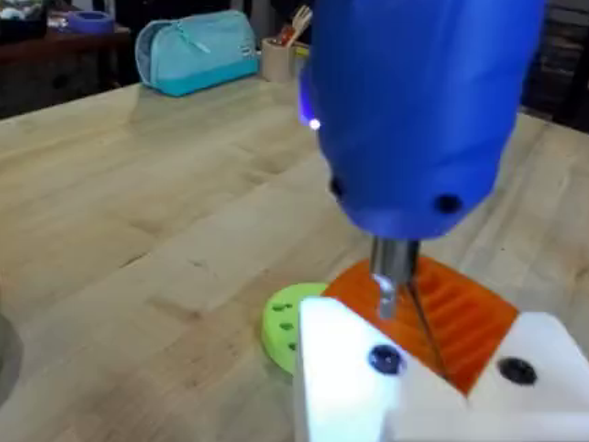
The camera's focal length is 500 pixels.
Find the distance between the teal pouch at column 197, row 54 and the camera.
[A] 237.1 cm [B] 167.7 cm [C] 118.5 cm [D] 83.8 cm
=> [D] 83.8 cm
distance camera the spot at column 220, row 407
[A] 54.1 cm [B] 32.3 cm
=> [B] 32.3 cm
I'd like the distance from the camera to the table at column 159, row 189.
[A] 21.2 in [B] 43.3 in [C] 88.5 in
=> [A] 21.2 in
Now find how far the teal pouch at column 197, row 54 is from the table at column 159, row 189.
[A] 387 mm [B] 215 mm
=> [A] 387 mm
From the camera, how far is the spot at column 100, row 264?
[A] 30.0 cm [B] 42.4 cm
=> [B] 42.4 cm
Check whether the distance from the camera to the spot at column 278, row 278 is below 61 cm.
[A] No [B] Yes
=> [B] Yes
